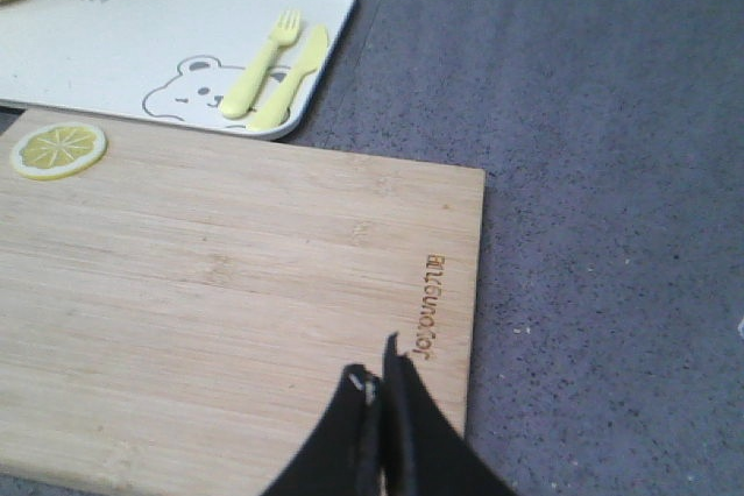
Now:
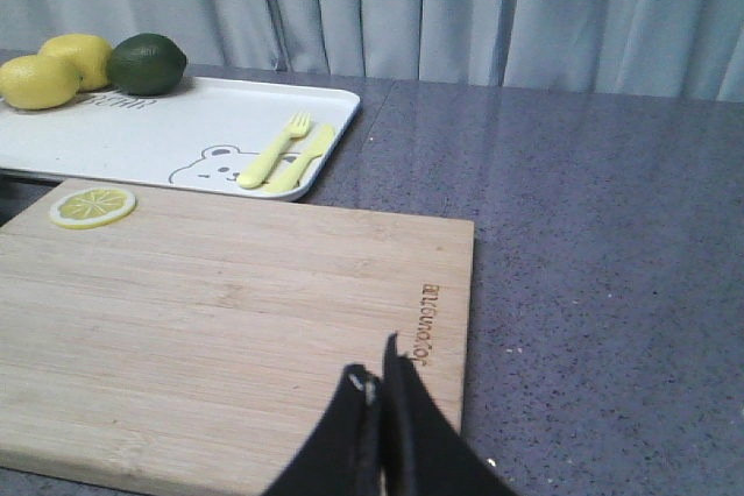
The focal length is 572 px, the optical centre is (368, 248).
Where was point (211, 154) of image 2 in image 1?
[188, 68]
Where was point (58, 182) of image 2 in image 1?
[19, 111]
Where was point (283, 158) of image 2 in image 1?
[271, 75]
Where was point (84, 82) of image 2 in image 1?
out of view
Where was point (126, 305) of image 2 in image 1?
[104, 281]
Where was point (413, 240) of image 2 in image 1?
[417, 194]
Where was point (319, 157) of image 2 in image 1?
[312, 74]
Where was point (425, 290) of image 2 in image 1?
[429, 263]
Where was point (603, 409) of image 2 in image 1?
[612, 402]
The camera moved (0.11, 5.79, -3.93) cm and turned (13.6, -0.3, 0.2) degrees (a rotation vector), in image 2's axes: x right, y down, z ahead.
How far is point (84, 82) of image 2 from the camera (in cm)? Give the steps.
Match in image 1: out of view, so can't triangulate
Estimated depth ≈ 66.1 cm
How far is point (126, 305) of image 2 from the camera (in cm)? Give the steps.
Match in image 1: (104, 281)
Lens distortion: small
With the camera's turn undone = (104, 281) rotated by (-13.6, 0.3, -0.2) degrees = (97, 423)
Disparity in y = 423 - 305 = 118 px
Pixels from centre = 423 - 248 = 175 px
Depth = (focal length · move down - pixels from centre · move ahead) / disparity = (572 · 5.79 - 175 · (-3.93)) / 118 = (3311.88 - (-687.75)) / 118 = 3999.63 / 118 = 33.9 cm
